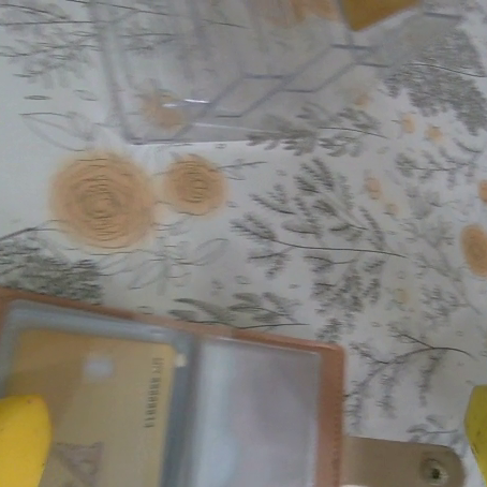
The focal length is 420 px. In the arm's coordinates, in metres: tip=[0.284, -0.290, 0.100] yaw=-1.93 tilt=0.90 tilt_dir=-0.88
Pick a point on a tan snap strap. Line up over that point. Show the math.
Tan snap strap: at (407, 467)
Where the gripper would land: (152, 402)
Gap right in the picture ≈ 0.111 m
Gap up in the picture ≈ -0.030 m
Picture right, in the arm's axes = (cos(yaw), sin(yaw)) = (cos(-1.93), sin(-1.93)) = (-0.352, -0.936)
Picture up, in the arm's axes = (-sin(yaw), cos(yaw)) = (0.936, -0.352)
Move = gap right × picture right + gap up × picture up = 0.111 × (-0.352, -0.936) + (-0.030) × (0.936, -0.352) = (-0.067, -0.093) m
Target = tip + move = (0.284, -0.290) + (-0.067, -0.093) = (0.217, -0.383) m
Distance to move = √((-0.067)² + (-0.093)²) = 0.115 m
Lined up before moving (within 0.02 m)? 0.115 ≥ 0.02, so no
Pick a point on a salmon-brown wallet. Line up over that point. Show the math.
Salmon-brown wallet: at (331, 430)
Where the gripper would land: (152, 402)
Gap right in the picture ≈ 0.090 m
Gap up in the picture ≈ -0.015 m
Picture right, in the arm's axes = (cos(yaw), sin(yaw)) = (cos(-1.93), sin(-1.93)) = (-0.352, -0.936)
Picture up, in the arm's axes = (-sin(yaw), cos(yaw)) = (0.936, -0.352)
Move = gap right × picture right + gap up × picture up = 0.090 × (-0.352, -0.936) + (-0.015) × (0.936, -0.352) = (-0.046, -0.079) m
Target = tip + move = (0.284, -0.290) + (-0.046, -0.079) = (0.238, -0.369) m
Distance to move = √((-0.046)² + (-0.079)²) = 0.091 m
Lined up before moving (within 0.02 m)? 0.091 ≥ 0.02, so no
